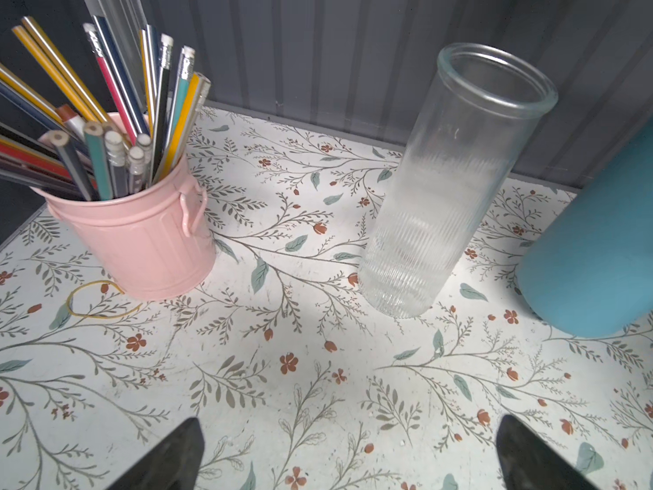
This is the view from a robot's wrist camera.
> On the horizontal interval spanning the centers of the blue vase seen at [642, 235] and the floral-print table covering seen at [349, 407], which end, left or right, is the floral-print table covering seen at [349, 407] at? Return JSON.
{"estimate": "left"}
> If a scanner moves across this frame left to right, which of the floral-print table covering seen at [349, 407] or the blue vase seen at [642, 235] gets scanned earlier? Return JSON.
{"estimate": "the floral-print table covering"}
